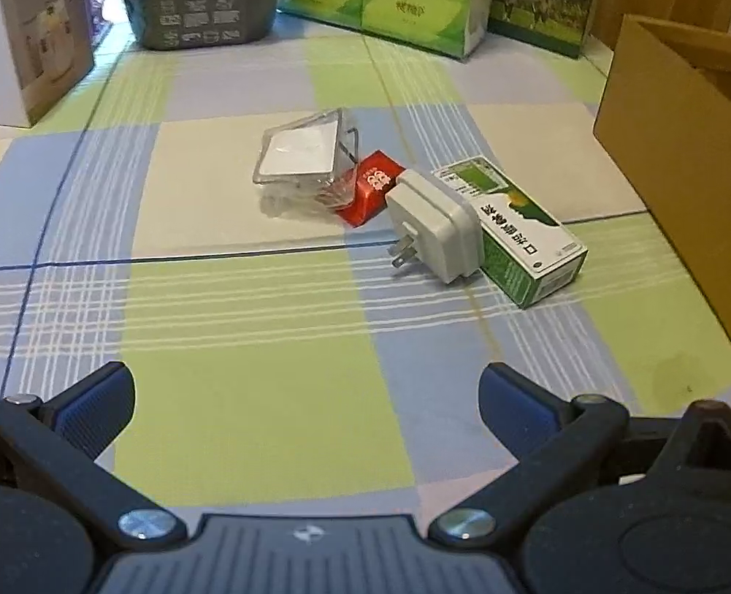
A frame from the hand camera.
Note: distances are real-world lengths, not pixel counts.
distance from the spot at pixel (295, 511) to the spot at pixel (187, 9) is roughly 50.5 centimetres
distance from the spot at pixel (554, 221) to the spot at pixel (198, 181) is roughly 26.3 centimetres
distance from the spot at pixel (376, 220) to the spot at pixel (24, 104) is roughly 33.9 centimetres
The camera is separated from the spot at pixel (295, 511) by 24.3 centimetres.
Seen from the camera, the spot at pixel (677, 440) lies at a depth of 8.0 centimetres.
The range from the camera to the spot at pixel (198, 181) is 39.6 centimetres.
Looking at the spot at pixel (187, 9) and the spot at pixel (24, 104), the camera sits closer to the spot at pixel (24, 104).
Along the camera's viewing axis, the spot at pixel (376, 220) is 38.5 centimetres out.
